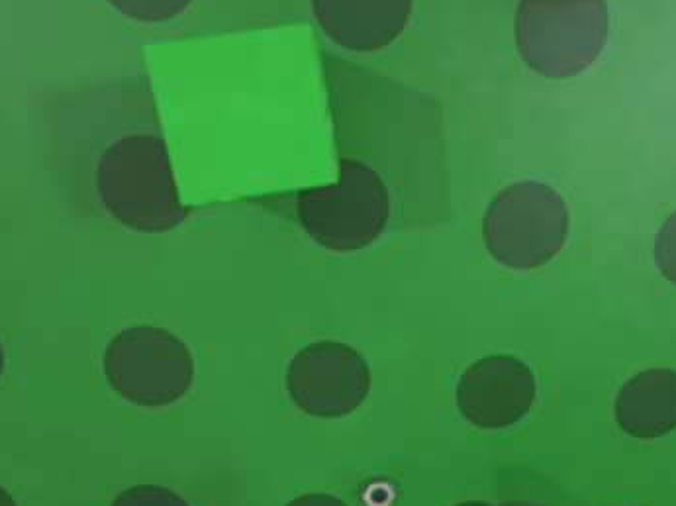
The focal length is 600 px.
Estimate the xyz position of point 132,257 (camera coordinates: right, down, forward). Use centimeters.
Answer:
(-6.1, 0.3, 19.2)

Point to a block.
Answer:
(243, 112)

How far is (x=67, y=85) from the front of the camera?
183 millimetres

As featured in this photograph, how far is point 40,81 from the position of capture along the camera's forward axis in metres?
0.183

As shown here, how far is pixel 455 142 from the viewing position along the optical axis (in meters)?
0.183

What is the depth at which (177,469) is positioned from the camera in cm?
20.6

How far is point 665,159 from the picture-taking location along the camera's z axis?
183 mm

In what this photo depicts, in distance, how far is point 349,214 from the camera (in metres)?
0.188

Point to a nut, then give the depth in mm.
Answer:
[381,499], 204 mm

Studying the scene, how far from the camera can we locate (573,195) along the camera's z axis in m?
0.185

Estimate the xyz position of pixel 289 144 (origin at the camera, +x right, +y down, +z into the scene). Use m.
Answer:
(-0.010, -0.024, 0.141)

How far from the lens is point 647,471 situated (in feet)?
0.668
